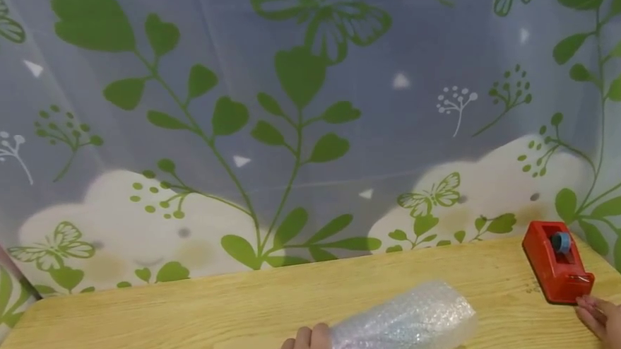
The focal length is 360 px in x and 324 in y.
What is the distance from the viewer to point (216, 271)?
65.2 centimetres

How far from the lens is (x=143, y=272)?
637 millimetres

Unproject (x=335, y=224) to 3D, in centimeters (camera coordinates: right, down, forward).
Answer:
(4.4, 9.5, 60.9)

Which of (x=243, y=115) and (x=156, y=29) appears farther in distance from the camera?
(x=243, y=115)

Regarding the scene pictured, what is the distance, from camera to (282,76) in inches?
18.25

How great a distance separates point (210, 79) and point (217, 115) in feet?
0.174

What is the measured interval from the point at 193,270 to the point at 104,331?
15.4cm

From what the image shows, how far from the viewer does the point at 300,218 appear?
0.595 metres

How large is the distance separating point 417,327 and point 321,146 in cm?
29.7

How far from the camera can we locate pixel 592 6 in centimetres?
45.6

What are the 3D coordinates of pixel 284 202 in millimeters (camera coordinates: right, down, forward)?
(-40, 50, 578)

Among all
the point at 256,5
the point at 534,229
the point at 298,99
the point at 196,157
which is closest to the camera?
the point at 256,5

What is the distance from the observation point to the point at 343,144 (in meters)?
0.524

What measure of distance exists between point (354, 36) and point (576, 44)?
1.072 ft

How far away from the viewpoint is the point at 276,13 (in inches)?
16.73

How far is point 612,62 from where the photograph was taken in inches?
18.54

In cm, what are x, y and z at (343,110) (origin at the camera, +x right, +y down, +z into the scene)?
(4.7, -9.8, 49.3)

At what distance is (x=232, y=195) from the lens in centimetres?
56.8

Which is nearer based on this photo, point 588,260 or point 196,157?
point 196,157

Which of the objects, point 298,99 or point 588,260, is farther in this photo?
point 588,260

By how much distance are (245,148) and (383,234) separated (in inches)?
11.73

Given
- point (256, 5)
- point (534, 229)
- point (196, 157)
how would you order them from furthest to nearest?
point (534, 229) → point (196, 157) → point (256, 5)

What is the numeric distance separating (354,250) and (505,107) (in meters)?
0.368
